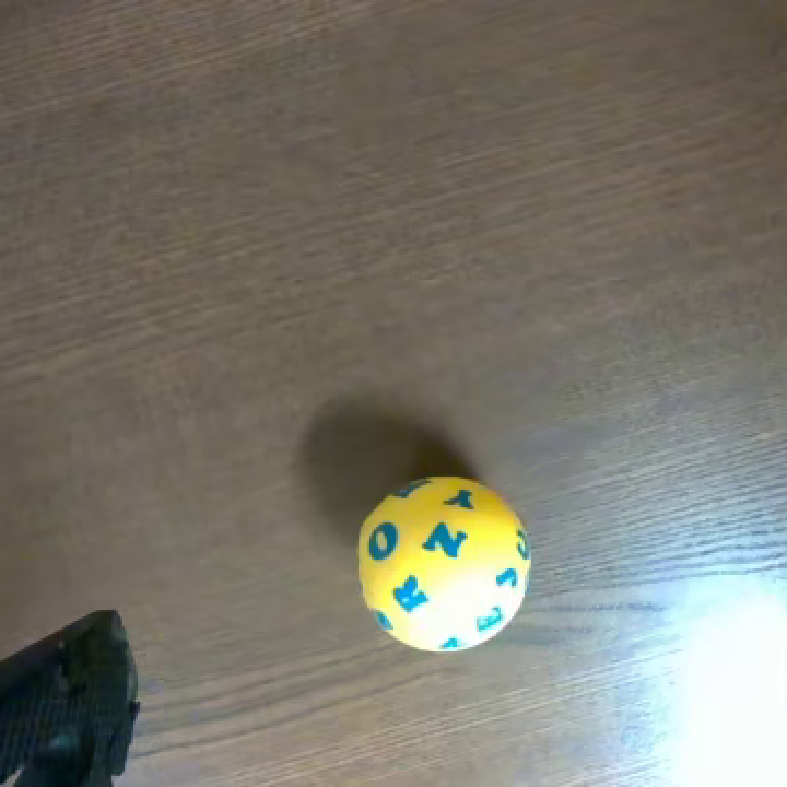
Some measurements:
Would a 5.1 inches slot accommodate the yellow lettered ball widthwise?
yes
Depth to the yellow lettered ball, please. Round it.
10 inches
